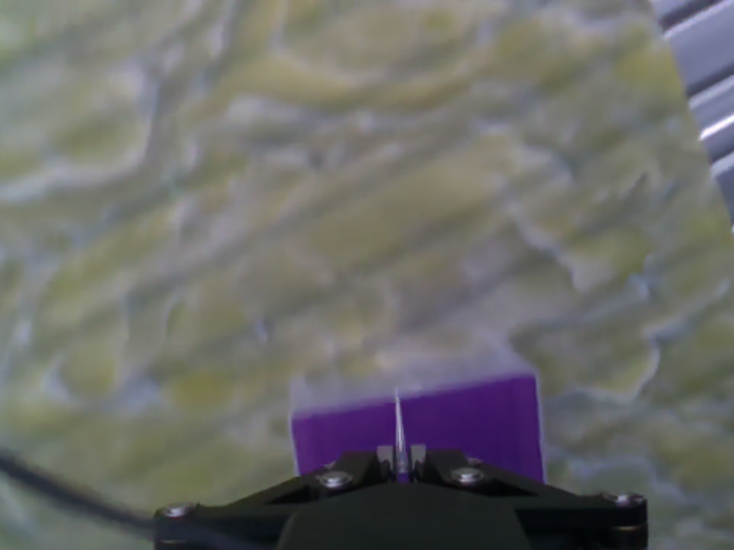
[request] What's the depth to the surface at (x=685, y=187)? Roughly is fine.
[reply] 36 centimeters
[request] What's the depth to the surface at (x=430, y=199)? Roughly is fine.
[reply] 35 centimeters
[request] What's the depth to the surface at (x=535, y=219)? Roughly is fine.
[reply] 36 centimeters
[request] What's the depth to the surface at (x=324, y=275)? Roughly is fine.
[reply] 35 centimeters
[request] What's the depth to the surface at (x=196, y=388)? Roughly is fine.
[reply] 36 centimeters
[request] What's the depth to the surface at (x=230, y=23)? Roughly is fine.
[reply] 32 centimeters
